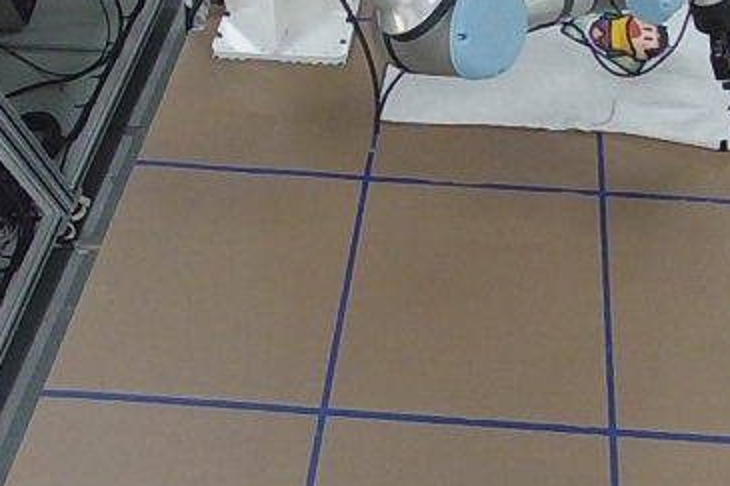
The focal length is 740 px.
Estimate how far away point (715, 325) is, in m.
1.10
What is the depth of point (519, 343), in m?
1.08
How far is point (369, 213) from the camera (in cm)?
121.8
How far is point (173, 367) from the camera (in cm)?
106.0
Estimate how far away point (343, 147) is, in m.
1.30
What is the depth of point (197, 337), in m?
1.09
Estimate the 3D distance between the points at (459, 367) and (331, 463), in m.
0.22
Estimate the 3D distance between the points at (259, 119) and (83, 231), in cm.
114.3
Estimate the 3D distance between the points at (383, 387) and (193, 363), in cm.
27.8
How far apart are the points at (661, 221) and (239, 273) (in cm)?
67.9
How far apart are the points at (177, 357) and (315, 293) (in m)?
0.21
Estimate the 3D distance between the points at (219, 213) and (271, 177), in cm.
10.5
